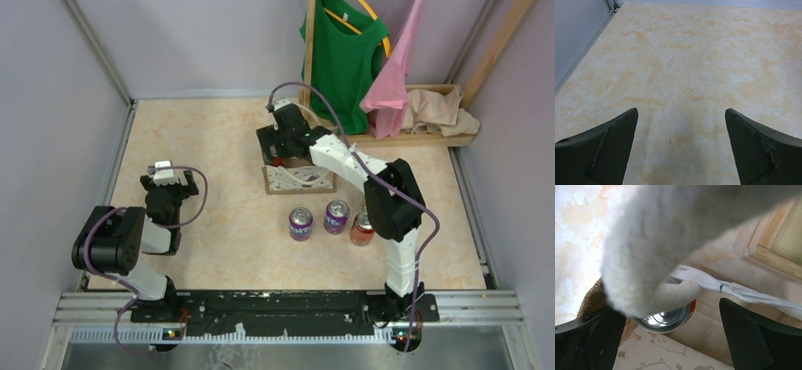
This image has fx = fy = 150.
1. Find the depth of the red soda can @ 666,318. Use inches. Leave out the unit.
5.2
